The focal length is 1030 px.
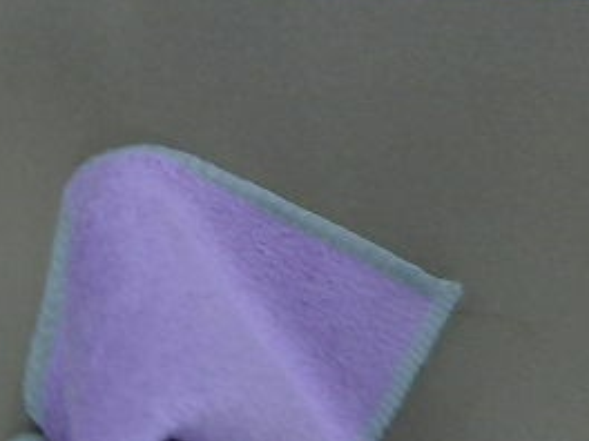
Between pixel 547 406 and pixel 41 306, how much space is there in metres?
0.136

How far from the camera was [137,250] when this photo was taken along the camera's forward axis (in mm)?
232

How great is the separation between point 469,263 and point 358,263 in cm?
2.9

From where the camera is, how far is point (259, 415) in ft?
0.742

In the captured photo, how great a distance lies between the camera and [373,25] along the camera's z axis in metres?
0.271

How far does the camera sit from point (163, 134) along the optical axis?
0.275 metres

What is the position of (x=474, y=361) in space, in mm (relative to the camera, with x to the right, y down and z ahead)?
(46, 36, 277)

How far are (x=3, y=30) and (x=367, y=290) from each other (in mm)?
121

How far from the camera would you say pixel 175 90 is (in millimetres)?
274

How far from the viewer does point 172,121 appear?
27.5 centimetres

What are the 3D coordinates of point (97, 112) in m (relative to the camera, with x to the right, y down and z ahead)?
(-0.054, -0.029, 0.276)

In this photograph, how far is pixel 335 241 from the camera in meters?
0.273

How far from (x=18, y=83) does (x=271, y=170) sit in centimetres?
7.3

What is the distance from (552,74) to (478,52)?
0.064 feet

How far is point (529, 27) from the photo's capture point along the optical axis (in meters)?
0.270

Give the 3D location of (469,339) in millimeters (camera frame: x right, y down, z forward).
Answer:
(45, 31, 277)

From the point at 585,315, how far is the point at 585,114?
2.03 inches

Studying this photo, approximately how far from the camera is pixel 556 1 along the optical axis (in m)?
0.269
